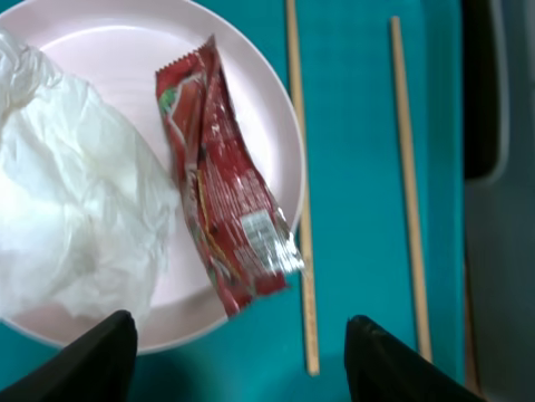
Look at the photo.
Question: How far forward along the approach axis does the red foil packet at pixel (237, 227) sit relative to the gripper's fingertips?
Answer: approx. 0.095m

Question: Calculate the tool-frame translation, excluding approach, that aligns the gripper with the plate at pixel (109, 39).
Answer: left by 0.071m / up by 0.065m

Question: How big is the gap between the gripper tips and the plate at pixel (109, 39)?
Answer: approx. 0.170m

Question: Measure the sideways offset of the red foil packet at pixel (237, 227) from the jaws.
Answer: left by 0.002m

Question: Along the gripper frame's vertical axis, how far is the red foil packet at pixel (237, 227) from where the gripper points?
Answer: down by 0.024m

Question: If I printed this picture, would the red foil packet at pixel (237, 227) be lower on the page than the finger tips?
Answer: no

